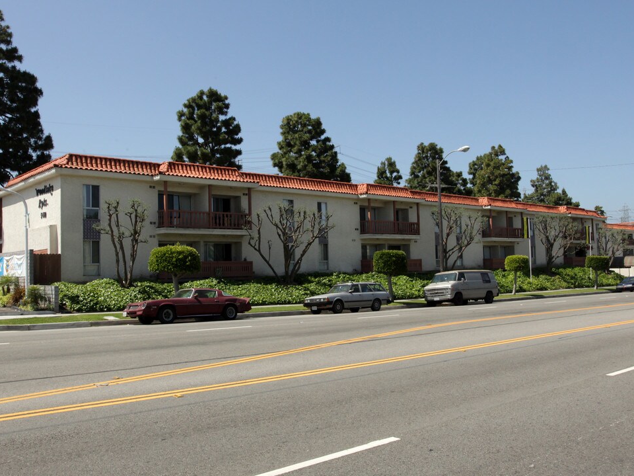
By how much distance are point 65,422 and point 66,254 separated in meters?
25.3

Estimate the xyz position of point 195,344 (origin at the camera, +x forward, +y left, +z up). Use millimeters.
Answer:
(14227, 2838, -2499)

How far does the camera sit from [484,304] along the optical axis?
32569 millimetres

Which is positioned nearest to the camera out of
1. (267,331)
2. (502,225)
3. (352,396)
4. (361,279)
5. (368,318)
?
(352,396)

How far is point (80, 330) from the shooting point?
19177 mm

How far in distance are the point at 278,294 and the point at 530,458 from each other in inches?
1075

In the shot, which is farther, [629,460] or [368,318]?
[368,318]

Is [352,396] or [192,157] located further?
[192,157]

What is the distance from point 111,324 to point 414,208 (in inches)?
1183

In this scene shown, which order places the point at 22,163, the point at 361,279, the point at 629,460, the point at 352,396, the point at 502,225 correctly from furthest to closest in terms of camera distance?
the point at 502,225, the point at 22,163, the point at 361,279, the point at 352,396, the point at 629,460

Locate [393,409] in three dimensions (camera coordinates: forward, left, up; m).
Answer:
(7.49, -0.95, -2.12)

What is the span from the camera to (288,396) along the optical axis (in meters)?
8.20

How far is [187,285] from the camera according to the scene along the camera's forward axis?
31.4 metres

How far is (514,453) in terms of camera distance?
18.8 feet

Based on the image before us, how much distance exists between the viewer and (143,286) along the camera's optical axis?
28.8 metres

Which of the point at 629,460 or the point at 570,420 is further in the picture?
the point at 570,420

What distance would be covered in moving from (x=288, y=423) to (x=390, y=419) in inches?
46.6

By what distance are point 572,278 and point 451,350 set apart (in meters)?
45.9

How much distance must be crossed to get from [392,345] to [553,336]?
176 inches

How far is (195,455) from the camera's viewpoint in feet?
18.5

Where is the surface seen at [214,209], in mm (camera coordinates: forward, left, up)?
(36455, 6123, 1724)

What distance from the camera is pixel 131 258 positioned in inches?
1148

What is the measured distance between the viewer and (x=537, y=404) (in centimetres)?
780
